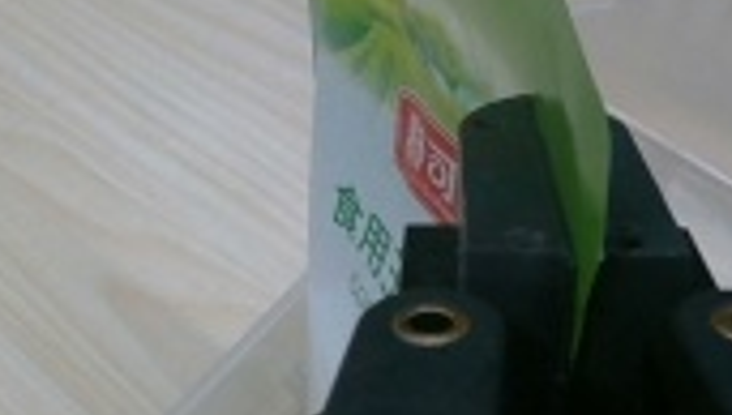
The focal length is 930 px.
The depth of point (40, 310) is 319 millimetres.
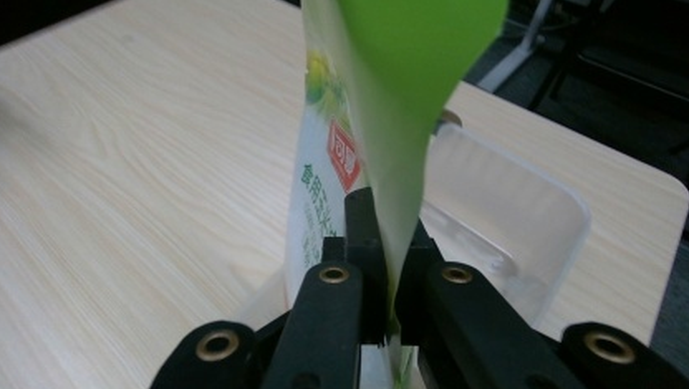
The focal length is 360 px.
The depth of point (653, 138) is 1241 millimetres.
